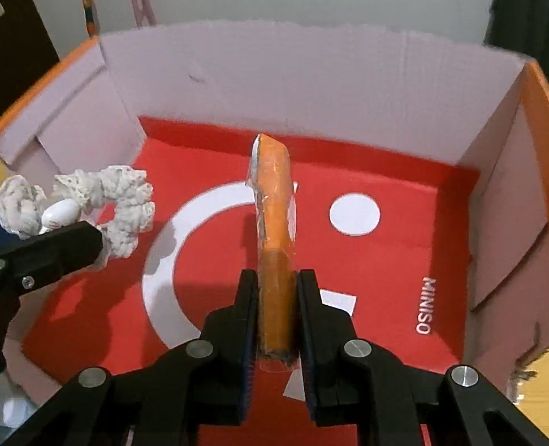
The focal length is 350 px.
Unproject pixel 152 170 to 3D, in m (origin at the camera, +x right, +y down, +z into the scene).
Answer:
(-0.096, -0.040, 0.261)

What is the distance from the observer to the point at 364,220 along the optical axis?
8.45 inches

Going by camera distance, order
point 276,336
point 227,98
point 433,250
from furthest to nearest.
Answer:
1. point 227,98
2. point 433,250
3. point 276,336

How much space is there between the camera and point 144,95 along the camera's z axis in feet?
0.778

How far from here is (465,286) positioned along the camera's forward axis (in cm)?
17.9

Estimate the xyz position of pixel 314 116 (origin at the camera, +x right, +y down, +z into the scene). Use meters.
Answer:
(0.025, -0.067, 0.211)

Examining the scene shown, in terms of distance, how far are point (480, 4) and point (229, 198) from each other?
998 mm

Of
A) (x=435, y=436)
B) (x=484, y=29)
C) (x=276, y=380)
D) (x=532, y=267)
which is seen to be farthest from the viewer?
(x=484, y=29)

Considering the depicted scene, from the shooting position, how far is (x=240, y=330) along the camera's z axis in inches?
3.48

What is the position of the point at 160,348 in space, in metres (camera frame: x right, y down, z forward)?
(-0.062, 0.070, 0.177)

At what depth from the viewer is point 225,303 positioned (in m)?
0.192

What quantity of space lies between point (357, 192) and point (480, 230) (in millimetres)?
85

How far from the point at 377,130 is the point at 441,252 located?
8.4 cm

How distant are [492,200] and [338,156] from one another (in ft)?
0.344

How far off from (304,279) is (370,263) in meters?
0.101

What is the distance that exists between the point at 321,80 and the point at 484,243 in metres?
0.135

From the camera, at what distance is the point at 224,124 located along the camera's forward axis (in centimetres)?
23.9

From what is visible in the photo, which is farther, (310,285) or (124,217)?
(124,217)

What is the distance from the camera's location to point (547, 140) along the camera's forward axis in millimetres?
108

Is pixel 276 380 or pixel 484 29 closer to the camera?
pixel 276 380

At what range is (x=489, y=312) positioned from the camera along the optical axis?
0.503ft

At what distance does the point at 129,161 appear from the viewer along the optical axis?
0.269 meters

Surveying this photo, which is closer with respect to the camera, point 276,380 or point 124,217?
point 124,217
